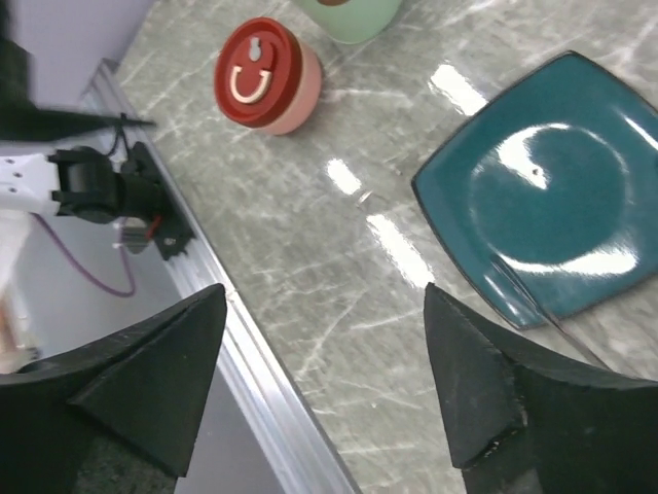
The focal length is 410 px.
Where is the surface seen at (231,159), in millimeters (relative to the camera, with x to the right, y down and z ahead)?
(-140, -115, 541)

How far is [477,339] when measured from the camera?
9.3 centimetres

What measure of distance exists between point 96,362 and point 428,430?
38.1 cm

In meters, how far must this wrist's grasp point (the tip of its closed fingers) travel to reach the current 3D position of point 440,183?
0.26

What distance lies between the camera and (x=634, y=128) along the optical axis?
0.30 metres

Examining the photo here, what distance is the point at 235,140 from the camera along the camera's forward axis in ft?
1.77

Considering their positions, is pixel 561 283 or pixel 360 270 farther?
pixel 360 270

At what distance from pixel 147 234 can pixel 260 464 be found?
1.202 feet

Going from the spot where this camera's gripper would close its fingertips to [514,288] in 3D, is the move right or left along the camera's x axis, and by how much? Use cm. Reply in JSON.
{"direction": "right", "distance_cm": 15.6}

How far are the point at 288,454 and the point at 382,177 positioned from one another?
34.3 cm

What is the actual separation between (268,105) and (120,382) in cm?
39.2

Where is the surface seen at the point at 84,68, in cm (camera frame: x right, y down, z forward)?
(-44.2, -31.0, 70.2)

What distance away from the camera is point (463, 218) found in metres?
0.36

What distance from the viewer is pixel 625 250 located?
301 mm

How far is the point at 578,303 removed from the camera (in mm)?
316

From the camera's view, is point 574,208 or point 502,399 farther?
point 574,208

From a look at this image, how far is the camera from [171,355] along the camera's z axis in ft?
0.34

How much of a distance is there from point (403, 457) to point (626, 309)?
0.25 m

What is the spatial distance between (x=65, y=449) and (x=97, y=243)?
0.74 meters

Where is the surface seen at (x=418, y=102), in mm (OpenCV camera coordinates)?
(84, -144, 409)

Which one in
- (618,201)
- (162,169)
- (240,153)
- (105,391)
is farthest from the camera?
(162,169)

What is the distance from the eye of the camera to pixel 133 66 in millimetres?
665

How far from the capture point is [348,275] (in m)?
0.45

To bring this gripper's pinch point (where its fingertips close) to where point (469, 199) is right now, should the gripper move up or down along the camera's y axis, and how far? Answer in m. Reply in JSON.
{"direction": "up", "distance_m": 0.059}

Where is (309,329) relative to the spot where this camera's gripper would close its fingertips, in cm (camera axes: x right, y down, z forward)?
(-2.5, 8.0, 32.1)

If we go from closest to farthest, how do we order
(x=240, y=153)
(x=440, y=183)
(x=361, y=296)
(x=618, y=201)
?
1. (x=618, y=201)
2. (x=440, y=183)
3. (x=361, y=296)
4. (x=240, y=153)

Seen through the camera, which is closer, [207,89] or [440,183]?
[440,183]
